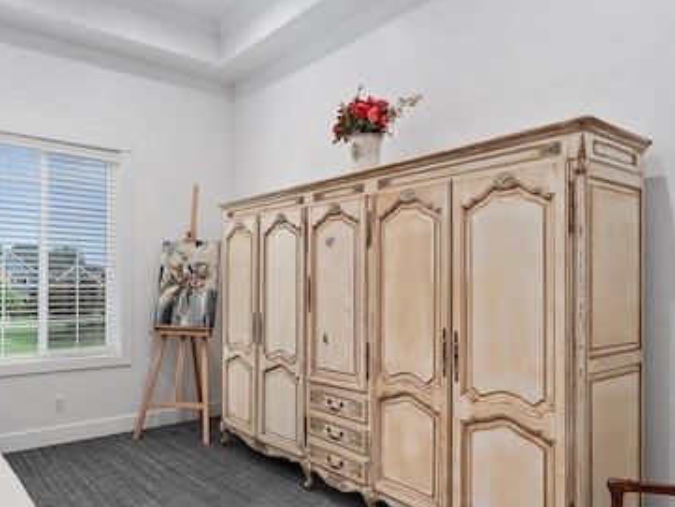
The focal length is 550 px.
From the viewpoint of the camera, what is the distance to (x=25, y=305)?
13.5 feet

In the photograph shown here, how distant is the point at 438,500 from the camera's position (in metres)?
2.70

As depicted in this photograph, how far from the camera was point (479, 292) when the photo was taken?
261cm

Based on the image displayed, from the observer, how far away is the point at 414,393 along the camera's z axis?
2870mm

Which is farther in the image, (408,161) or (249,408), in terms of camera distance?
(249,408)

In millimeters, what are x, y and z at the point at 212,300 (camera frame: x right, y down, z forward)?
(-1085, 402, 4571)

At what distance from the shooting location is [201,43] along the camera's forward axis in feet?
15.7

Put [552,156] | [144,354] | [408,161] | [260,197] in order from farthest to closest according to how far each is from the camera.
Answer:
[144,354]
[260,197]
[408,161]
[552,156]

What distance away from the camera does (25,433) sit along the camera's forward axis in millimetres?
3967

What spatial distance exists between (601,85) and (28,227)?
4036 mm

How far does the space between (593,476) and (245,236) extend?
2.70 m

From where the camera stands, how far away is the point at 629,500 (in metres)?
2.49

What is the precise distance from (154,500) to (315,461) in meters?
1.01

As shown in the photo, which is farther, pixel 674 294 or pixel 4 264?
pixel 4 264

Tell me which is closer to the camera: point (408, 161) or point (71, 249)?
point (408, 161)

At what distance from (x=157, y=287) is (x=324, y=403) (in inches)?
83.6

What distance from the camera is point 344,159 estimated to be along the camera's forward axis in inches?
166

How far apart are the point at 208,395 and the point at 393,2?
355 centimetres

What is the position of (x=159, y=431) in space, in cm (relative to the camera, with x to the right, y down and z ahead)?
(-155, 154, 457)

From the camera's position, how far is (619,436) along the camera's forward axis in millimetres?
2452

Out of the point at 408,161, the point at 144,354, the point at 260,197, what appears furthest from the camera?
the point at 144,354

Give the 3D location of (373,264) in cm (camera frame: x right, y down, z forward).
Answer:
(19, 7, 312)

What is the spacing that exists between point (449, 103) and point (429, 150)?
0.31m
